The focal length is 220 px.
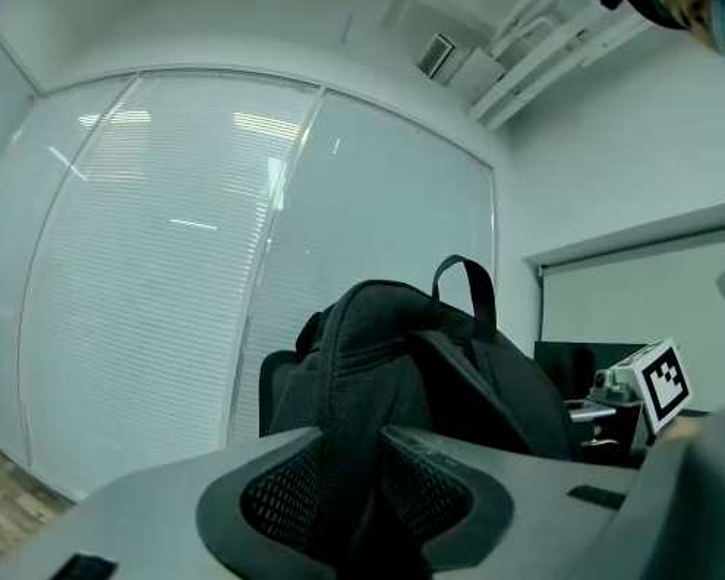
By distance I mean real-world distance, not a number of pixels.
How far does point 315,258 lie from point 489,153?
5.404 feet

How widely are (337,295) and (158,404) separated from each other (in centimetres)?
83.4

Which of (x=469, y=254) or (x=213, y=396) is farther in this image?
(x=469, y=254)

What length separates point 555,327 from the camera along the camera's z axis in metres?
1.156

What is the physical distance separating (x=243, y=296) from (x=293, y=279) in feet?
0.656

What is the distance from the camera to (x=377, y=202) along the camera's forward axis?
3.398 ft

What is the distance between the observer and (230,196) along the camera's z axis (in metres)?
0.813

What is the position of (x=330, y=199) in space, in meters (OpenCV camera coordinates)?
(-0.138, -0.401, 0.955)

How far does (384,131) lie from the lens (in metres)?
1.161

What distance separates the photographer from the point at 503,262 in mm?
1285

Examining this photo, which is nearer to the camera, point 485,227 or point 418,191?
point 418,191

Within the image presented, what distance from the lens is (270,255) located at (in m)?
0.823

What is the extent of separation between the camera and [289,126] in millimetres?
967

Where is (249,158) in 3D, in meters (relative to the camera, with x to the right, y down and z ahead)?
(-0.491, -0.603, 0.871)

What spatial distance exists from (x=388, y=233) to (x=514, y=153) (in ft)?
5.678

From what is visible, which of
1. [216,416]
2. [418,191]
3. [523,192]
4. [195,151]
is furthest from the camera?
[523,192]

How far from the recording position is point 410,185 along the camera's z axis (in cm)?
113.6

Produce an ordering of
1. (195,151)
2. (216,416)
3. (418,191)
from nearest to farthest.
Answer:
(216,416) < (195,151) < (418,191)

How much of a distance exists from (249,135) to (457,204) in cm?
115.5

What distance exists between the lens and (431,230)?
112.1 centimetres

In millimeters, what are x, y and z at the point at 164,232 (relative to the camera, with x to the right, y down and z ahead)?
(-779, -259, 699)

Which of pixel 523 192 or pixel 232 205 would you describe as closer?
pixel 232 205

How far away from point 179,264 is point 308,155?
0.733 metres
